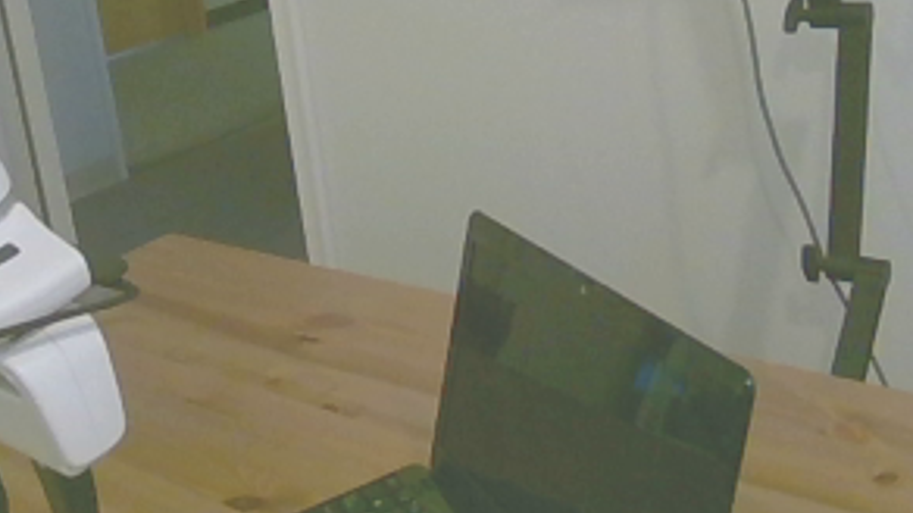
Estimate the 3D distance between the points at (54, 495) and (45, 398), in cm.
8.7
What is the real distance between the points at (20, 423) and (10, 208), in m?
0.108
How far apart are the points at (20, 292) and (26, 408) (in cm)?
6.5
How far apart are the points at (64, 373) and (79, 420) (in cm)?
2.5
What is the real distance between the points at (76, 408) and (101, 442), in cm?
2.5
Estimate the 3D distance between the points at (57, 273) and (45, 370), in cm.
4.6
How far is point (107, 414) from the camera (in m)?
0.609
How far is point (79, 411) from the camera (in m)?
0.597
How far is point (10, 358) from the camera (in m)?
0.581
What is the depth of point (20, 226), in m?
0.625
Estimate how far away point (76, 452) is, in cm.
59.6
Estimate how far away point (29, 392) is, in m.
0.584
